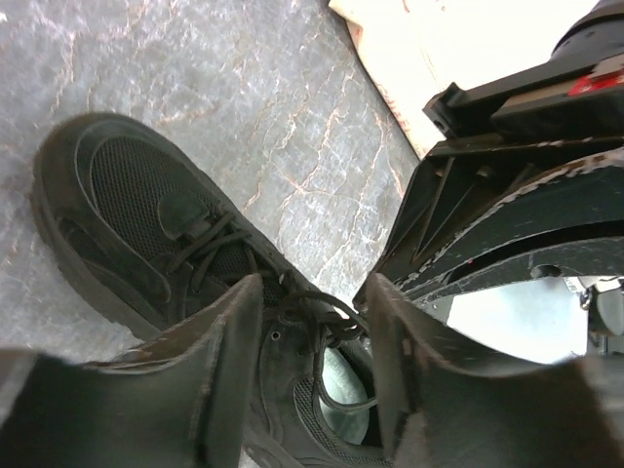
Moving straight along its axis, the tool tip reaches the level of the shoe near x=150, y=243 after 3.4 cm.
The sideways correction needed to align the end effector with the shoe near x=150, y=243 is 7.9 cm left.
